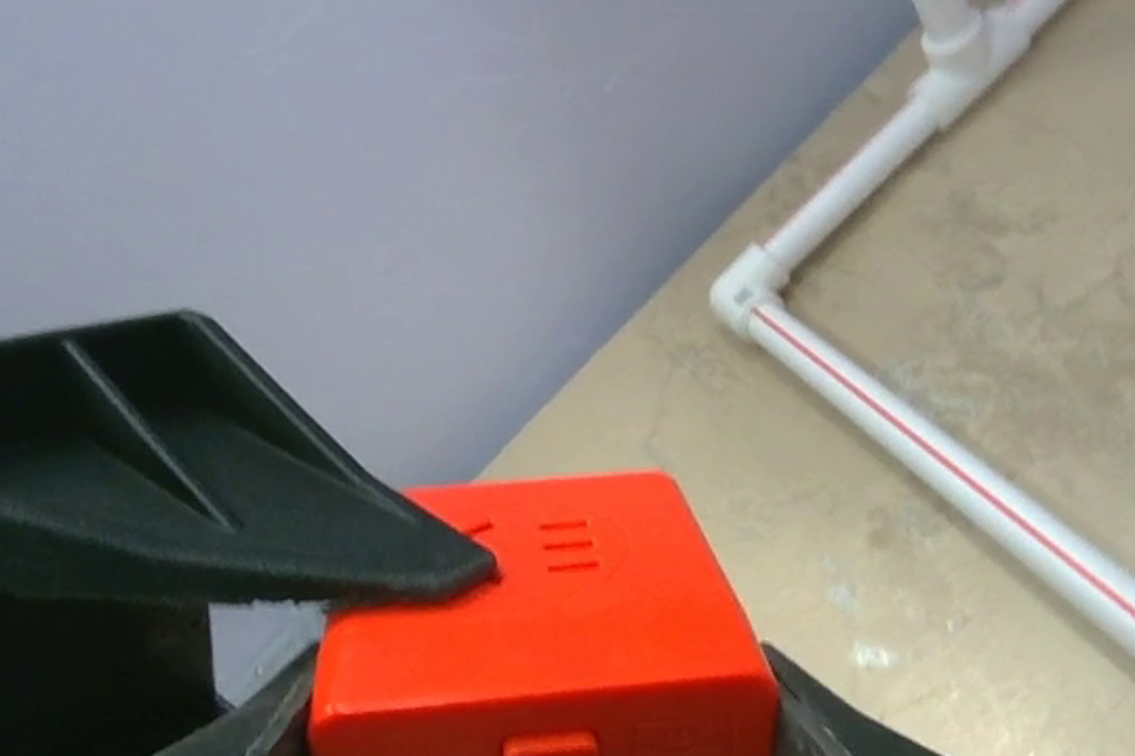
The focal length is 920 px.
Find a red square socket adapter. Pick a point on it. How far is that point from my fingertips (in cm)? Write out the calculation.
Where the fingertips would meet: at (555, 659), depth ≈ 14.8 cm
Red square socket adapter: at (546, 717), depth ≈ 10.7 cm
Ahead = object depth - fingertip depth = 10.7 - 14.8 = -4.1 cm
Right of the fingertips ≈ 0.0 cm
Down from the fingertips ≈ -0.1 cm
Total distance = sqrt(ahead^2 + right^2 + down^2) = sqrt((-4.1)^2 + 0.0^2 + (-0.1)^2) = 4.1 cm
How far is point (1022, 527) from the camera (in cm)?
39.6
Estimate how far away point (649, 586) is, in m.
0.128
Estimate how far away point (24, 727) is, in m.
0.170
